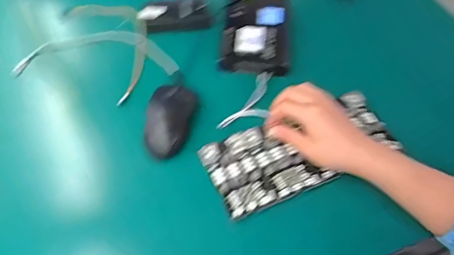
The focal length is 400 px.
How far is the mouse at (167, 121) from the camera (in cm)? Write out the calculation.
Opposite edges: (180, 84), (155, 157)
Real size ≈ 10.1 cm
Size in the image = √((180 - 155)² + (157 - 84)²) = 77 px
Distance from the camera = focal length · real size / size in the image = 400 · 10.1 / 77 = 52.5 cm
